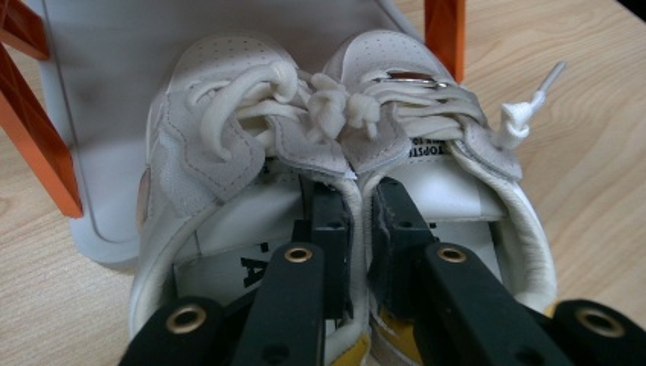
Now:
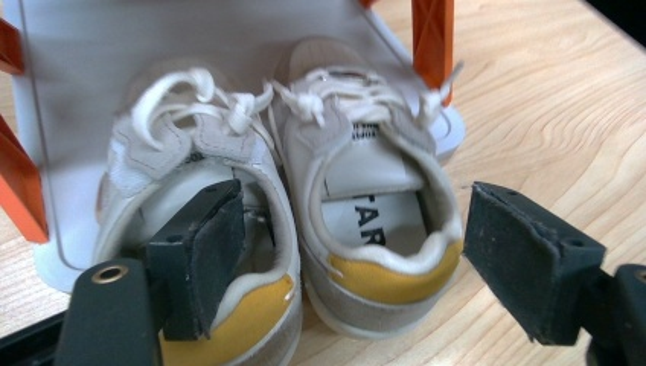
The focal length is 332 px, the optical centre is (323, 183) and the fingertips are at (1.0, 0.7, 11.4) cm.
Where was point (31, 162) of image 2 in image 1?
[62, 141]
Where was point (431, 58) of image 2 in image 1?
[443, 37]
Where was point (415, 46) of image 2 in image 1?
[426, 27]
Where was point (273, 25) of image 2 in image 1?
[285, 8]
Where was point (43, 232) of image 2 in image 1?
[77, 207]
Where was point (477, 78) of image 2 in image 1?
[487, 56]
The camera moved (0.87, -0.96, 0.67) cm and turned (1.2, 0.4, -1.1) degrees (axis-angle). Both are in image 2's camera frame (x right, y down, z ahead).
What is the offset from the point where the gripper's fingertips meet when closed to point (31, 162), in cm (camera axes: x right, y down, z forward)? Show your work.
In image 1: (62, 141)
Lens distortion: small
Without the rotation = (62, 141) rotated by (-1.2, -0.4, 1.1) degrees = (60, 143)
Parallax in x = 60 - 31 = 29 px
Pixels from centre = 60 - 323 = -263 px
Depth = (focal length * move right - pixels from centre * move ahead) / parallax = (332 * 0.87 - (-263) * 0.67) / 29 = (288.84 - (-176.21)) / 29 = 465.05 / 29 = 16.0 cm
Right of the camera = (x - centre x) * depth / focal length = (31 - 323) * 16.0 / 332 = -14.1 cm
Down from the camera = (y - centre y) * depth / focal length = (162 - 183) * 16.0 / 332 = -1.0 cm
Offset = (right, down, depth) - fingertips = (-14.1, -1.0, 16.0) - (1.0, 0.7, 11.4) = (-15.1, -1.7, 4.6) cm
Would the fingertips close on that exact spot? no
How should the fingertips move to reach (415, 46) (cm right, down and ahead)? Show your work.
In image 1: (426, 27)
Lens distortion: small
Without the rotation = (426, 27) rotated by (-1.2, -0.4, 1.1) degrees = (425, 38)
Parallax in x = 425 - 415 = 10 px
Pixels from centre = 425 - 323 = 102 px
Depth = (focal length * move right - pixels from centre * move ahead) / parallax = (332 * 0.87 - 102 * 0.67) / 10 = (288.84 - 68.34) / 10 = 220.5 / 10 = 22.1 cm
Right of the camera = (x - centre x) * depth / focal length = (415 - 323) * 22.1 / 332 = 6.1 cm
Down from the camera = (y - centre y) * depth / focal length = (46 - 183) * 22.1 / 332 = -9.1 cm
Offset = (right, down, depth) - fingertips = (6.1, -9.1, 22.1) - (1.0, 0.7, 11.4) = (5.1, -9.8, 10.7) cm
Would the fingertips close on that exact spot? no
